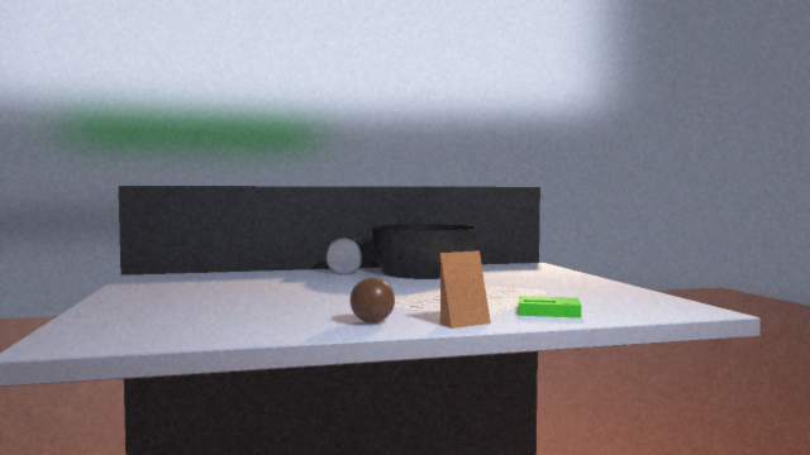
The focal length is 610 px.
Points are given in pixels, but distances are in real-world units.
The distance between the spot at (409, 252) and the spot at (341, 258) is 17.6 centimetres.
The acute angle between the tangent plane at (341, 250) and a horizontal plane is 90 deg.
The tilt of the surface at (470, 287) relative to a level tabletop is 74 deg.
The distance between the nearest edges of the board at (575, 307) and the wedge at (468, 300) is 7.2 centimetres.
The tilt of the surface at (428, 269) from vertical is 22 deg.
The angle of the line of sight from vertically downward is 86 deg.
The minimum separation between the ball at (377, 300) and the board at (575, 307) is 19.9 centimetres.
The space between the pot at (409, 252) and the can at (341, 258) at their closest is 2.5 centimetres.
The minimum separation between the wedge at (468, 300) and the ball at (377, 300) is 6.7 centimetres.
